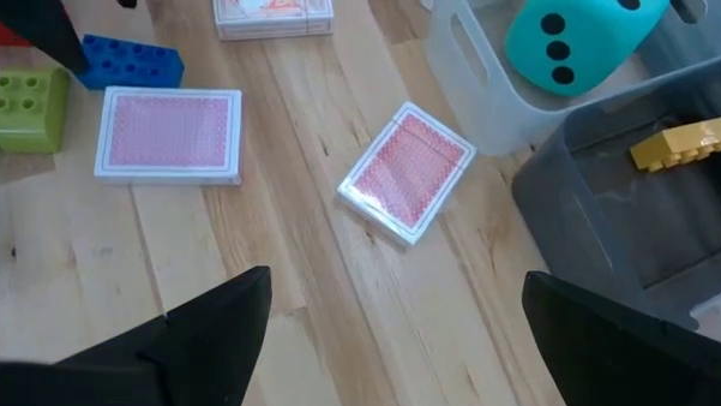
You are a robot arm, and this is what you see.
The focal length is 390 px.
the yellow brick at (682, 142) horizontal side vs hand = right
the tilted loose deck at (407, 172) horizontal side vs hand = right
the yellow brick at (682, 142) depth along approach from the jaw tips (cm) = 19.9
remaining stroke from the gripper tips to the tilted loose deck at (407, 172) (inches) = 7.0
